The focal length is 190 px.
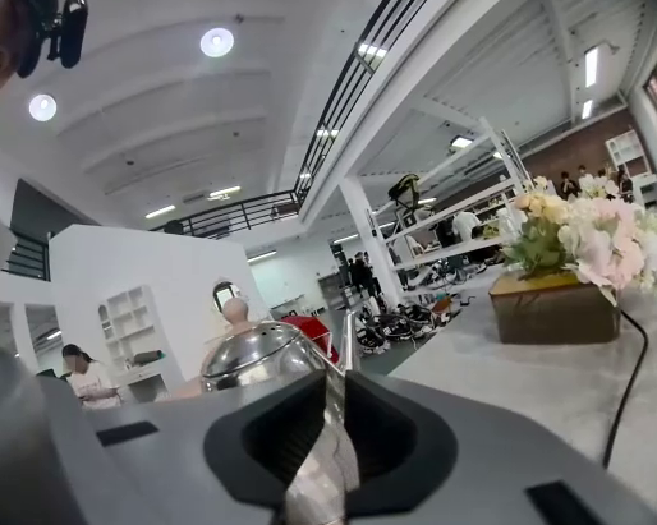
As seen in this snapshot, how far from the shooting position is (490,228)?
5.194 feet

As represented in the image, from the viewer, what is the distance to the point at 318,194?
3.849m

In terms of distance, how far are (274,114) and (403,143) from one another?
3.867 meters

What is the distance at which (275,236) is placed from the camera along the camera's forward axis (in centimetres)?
477.3

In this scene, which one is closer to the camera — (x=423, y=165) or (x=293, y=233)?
(x=423, y=165)

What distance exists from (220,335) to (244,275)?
1.052 meters

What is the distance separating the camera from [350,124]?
2284mm

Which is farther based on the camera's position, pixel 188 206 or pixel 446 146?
pixel 188 206

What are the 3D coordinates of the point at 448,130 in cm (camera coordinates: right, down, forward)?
(207.9, -235.8, 275.3)

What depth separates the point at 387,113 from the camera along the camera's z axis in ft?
5.975

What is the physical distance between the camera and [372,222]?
2.881 metres

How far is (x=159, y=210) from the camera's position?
584.6 cm

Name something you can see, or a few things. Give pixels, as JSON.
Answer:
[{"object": "kettle", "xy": [253, 351]}]

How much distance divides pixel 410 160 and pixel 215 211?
4772 millimetres

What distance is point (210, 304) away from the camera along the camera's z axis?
108.36 inches

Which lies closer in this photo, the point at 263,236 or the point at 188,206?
the point at 263,236

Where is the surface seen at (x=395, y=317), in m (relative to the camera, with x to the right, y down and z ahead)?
(0.830, 0.674, 2.251)

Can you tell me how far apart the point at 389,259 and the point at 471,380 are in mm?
2745
